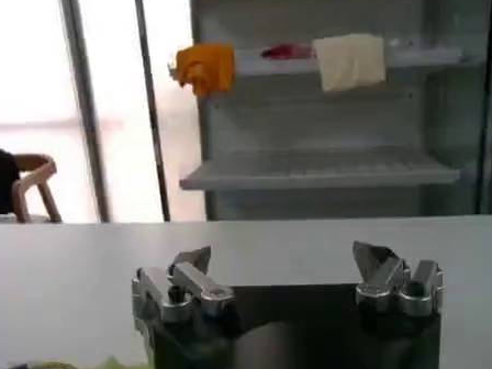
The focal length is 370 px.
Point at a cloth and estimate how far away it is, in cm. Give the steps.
Location: (350, 54)
Endpoints: (319, 66), (383, 56)
Apparent span = sqrt((383 - 319)^2 + (66 - 56)^2) = 65 px
Physical span ≈ 18.8 cm
Depth = focal length * physical span / apparent span = 370 * 18.8 / 65 = 107.0 cm
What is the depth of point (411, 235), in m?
0.554
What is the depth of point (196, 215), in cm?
185.2
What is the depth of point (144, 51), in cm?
104.3
